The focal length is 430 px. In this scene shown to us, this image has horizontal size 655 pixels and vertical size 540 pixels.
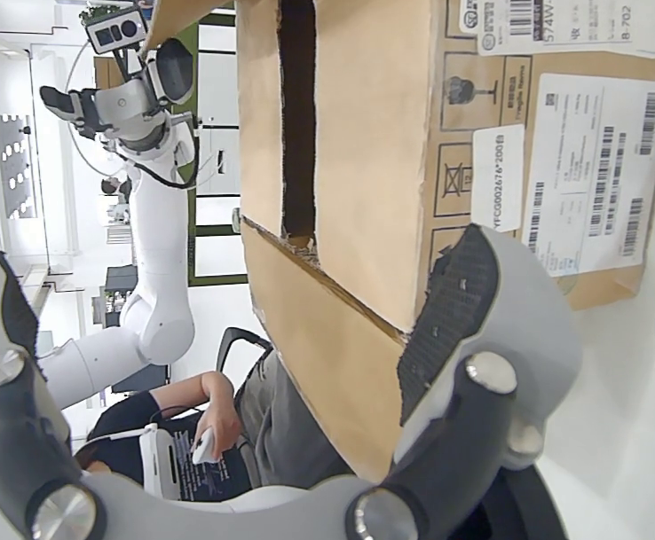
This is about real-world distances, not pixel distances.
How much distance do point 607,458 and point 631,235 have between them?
15.1cm

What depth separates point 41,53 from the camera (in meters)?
5.481

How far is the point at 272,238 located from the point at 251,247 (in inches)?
2.22

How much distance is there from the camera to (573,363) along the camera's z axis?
0.085 meters

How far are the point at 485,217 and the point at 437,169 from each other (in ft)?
0.119

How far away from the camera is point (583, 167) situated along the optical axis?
225mm

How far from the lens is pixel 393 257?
0.722 feet

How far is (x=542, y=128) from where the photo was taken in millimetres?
206

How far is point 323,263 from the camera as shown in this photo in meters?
0.301

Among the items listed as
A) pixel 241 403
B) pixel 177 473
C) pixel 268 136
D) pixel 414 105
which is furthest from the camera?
pixel 241 403

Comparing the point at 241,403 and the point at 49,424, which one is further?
the point at 241,403

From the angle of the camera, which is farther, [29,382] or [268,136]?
[268,136]

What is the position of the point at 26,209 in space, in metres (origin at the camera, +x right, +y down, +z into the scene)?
(-4.913, -0.947, 6.027)

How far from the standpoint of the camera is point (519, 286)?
87 mm

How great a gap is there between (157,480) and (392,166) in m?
0.898

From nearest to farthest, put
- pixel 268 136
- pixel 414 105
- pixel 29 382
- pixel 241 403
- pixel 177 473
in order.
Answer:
pixel 29 382 → pixel 414 105 → pixel 268 136 → pixel 177 473 → pixel 241 403

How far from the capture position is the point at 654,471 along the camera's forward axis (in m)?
0.283

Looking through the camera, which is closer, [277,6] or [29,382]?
[29,382]

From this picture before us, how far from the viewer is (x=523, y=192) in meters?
0.212

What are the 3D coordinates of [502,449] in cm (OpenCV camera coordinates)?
(2.7, 2.8, 7.4)

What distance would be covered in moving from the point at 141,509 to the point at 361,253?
7.90 inches

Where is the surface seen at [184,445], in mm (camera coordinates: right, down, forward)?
(-323, 397, 934)

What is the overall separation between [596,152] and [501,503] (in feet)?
0.660
